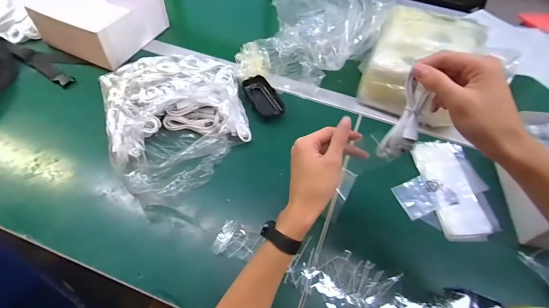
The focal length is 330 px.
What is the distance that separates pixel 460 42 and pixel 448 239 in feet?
1.205

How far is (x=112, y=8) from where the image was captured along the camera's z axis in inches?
27.37

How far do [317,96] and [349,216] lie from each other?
27.4cm

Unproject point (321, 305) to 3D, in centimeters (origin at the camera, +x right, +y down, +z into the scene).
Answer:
(6.5, 20.9, 45.2)

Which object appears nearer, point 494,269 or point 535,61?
point 494,269

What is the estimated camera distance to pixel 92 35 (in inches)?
25.36

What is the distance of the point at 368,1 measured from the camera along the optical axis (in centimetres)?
61.8

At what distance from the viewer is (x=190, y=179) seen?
1.797 feet

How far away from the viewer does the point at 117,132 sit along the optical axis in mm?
563

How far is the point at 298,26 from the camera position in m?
0.670

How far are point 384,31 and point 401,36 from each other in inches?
2.64

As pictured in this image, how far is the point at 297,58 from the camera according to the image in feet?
2.217

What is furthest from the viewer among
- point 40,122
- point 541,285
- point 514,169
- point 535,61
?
point 535,61

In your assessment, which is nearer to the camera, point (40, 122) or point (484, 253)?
point (484, 253)

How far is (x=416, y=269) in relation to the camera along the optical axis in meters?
0.475

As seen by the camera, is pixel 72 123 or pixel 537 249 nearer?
pixel 537 249

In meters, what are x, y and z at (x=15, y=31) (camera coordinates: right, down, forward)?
(-0.589, -0.281, 0.746)

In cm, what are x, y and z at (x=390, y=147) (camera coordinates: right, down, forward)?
(13.0, -0.7, 36.6)

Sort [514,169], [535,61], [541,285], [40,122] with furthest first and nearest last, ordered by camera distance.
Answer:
[535,61] → [40,122] → [541,285] → [514,169]

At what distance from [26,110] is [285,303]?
0.636 m

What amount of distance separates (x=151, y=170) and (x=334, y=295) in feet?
1.158

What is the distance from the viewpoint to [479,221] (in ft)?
1.699

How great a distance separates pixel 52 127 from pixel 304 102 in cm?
52.6
